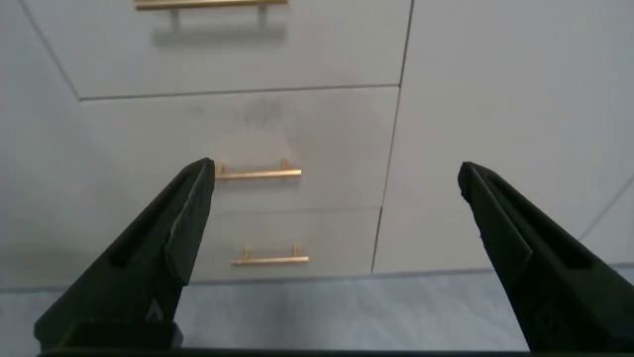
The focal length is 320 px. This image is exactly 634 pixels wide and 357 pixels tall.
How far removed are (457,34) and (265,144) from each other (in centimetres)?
30.2

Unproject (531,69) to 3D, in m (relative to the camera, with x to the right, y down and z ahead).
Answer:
(0.300, -0.149, 0.446)

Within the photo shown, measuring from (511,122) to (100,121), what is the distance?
0.619m

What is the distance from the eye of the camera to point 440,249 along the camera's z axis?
0.765m

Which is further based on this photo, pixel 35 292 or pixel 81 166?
pixel 35 292

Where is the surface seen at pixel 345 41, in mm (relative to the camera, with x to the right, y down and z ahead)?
(36, -168, 398)

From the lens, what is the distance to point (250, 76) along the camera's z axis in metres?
0.420

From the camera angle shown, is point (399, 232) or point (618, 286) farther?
point (399, 232)

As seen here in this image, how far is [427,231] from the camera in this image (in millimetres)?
713

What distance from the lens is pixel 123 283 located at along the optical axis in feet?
0.234

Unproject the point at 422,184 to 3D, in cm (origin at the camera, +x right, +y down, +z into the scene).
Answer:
(20.0, 1.4, 60.6)

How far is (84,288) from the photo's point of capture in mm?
68

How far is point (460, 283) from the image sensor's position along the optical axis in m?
0.794

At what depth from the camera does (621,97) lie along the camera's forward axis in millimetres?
486

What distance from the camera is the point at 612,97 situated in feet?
1.594

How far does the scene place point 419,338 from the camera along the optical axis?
0.713 m

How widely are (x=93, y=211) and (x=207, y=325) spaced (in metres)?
0.373

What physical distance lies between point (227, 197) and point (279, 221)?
0.122 meters

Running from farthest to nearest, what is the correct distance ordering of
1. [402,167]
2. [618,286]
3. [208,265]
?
[208,265] → [402,167] → [618,286]

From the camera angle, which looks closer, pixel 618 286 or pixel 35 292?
pixel 618 286

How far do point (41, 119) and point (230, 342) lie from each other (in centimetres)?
57.6

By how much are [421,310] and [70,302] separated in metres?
0.807

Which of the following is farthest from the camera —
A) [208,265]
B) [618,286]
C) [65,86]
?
[208,265]
